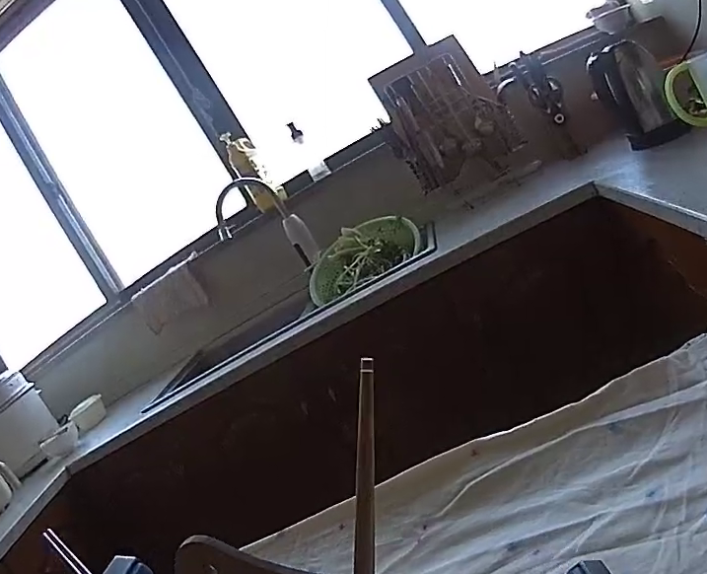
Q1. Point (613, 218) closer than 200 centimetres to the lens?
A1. yes

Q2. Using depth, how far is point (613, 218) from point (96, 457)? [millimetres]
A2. 1306 millimetres

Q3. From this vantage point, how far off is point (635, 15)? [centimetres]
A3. 162.9 centimetres

